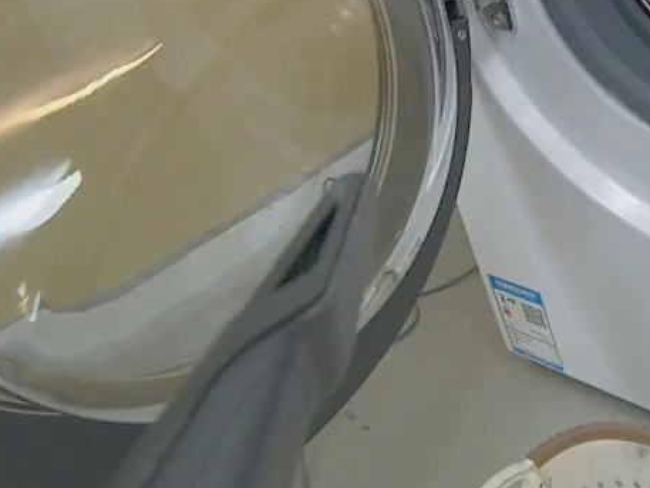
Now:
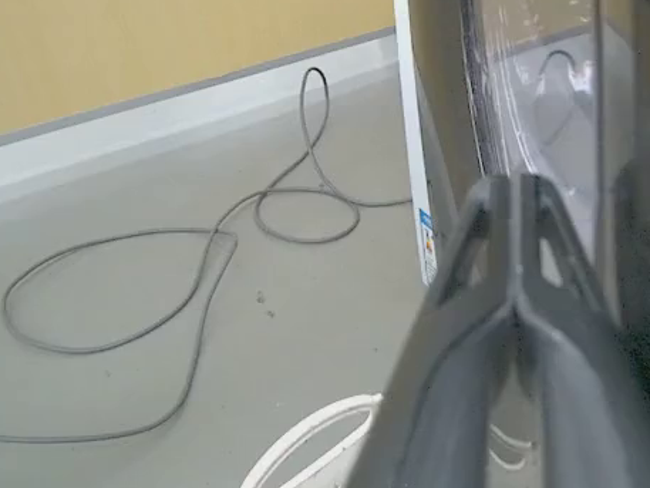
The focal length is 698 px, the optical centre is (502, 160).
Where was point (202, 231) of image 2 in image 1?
hidden
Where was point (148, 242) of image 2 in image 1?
hidden
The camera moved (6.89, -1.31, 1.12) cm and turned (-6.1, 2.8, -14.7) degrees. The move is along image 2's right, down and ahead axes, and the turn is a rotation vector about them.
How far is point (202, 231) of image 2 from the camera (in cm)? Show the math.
Same point in image 1: hidden, so can't triangulate
Depth by eye ~ 88.7 cm
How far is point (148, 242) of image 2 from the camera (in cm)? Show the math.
Same point in image 1: hidden, so can't triangulate
Depth by eye ~ 86.8 cm
